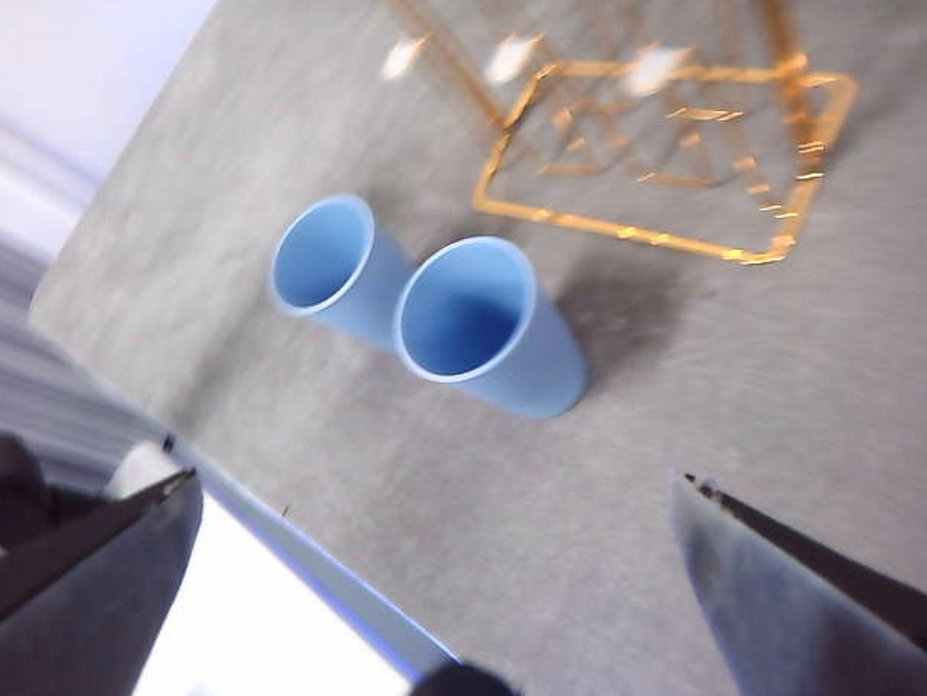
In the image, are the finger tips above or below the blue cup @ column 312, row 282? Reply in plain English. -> The finger tips appear below the blue cup @ column 312, row 282 in the image.
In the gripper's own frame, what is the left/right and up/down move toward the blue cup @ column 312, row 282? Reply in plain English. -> The sideways and vertical offset from the gripper's axis to the blue cup @ column 312, row 282 is 96 mm to the left and 53 mm down.
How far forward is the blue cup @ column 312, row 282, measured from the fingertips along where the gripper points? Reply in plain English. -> In the gripper's forward direction, the gap from the tips to the blue cup @ column 312, row 282 measures 348 mm.
